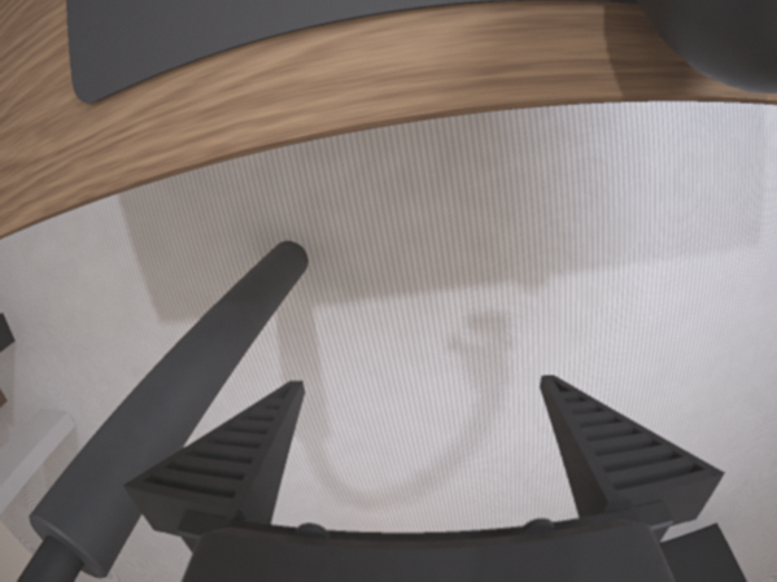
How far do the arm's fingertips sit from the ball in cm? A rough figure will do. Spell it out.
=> Eleven centimetres.
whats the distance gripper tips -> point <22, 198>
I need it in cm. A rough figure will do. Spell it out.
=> Nineteen centimetres.
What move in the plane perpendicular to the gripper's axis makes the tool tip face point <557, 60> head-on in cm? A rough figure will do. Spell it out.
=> Right by four centimetres and up by nine centimetres.
